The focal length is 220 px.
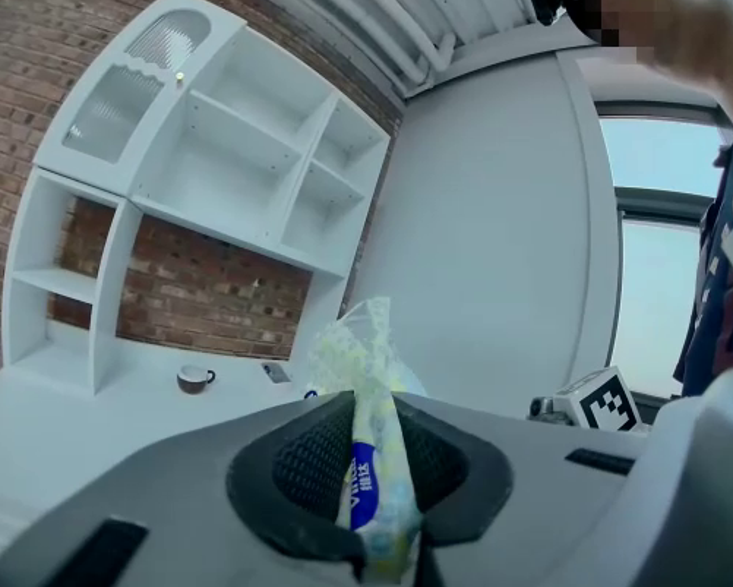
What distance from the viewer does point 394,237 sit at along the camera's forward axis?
1.151m

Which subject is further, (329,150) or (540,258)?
(329,150)

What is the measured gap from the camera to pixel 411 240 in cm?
106.5

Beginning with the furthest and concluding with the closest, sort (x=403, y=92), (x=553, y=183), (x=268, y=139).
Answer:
(x=403, y=92) > (x=553, y=183) > (x=268, y=139)

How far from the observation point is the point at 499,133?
834mm

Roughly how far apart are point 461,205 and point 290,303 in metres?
0.915

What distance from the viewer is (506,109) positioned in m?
0.818

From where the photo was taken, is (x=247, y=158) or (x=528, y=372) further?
(x=247, y=158)

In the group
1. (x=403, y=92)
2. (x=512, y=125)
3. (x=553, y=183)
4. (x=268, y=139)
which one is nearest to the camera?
(x=268, y=139)

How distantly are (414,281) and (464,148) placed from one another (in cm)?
74.5

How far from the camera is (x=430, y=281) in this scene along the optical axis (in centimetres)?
94.7

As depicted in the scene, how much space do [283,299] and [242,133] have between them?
691 mm

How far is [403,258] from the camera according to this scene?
1078mm

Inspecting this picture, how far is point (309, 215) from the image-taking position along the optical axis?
0.928 m

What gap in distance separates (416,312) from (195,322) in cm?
91.9

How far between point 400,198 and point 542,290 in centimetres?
86.3

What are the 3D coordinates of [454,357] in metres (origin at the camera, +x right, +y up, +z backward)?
(0.335, -0.247, -0.799)

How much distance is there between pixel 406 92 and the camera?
3.667 ft

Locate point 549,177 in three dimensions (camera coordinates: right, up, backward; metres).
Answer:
(0.717, 0.450, -0.660)

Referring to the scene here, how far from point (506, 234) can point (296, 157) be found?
810 mm

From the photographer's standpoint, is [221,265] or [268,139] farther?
[221,265]

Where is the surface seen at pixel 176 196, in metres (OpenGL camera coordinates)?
(-0.638, 0.321, -0.569)

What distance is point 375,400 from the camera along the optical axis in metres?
0.106
